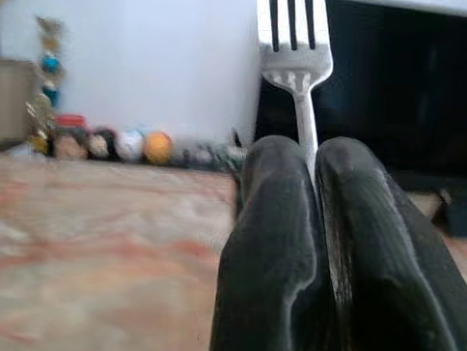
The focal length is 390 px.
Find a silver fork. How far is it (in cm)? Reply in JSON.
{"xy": [300, 69], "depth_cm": 12.1}
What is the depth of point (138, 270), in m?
0.440
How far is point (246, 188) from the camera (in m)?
0.084
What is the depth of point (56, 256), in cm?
44.6
